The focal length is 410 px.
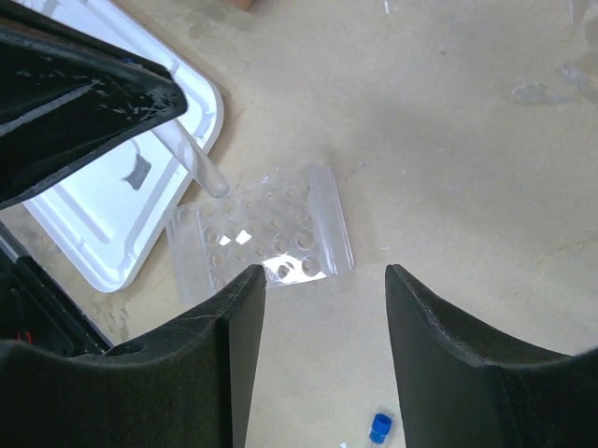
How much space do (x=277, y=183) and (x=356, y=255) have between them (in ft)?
0.28

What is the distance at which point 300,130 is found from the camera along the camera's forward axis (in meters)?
0.31

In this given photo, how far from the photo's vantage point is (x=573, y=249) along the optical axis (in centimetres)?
23.0

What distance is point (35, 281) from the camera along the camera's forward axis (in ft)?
1.46

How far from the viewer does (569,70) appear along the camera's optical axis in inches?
9.03

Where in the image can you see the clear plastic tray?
[262, 233]

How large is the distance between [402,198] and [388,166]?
24 mm

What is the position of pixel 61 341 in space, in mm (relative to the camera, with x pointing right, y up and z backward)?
(-238, -118, -421)

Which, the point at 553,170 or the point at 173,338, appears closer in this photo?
the point at 173,338

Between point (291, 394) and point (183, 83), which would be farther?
point (183, 83)

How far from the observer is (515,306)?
245mm

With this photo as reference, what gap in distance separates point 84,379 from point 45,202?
45.1 centimetres

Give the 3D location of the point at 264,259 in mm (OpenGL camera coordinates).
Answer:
(-26, -28, -326)

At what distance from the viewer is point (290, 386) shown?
0.32 m

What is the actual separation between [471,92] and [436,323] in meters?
0.21

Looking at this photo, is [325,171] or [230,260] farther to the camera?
[230,260]

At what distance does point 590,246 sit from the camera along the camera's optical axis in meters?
0.23

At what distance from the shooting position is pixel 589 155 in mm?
225
